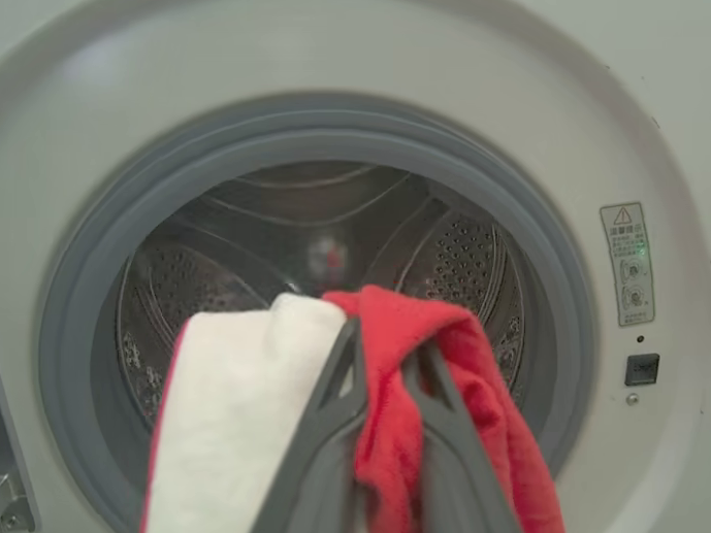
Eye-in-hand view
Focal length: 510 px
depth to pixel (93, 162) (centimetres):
24.7
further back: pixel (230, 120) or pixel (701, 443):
pixel (701, 443)
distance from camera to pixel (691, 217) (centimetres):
26.2
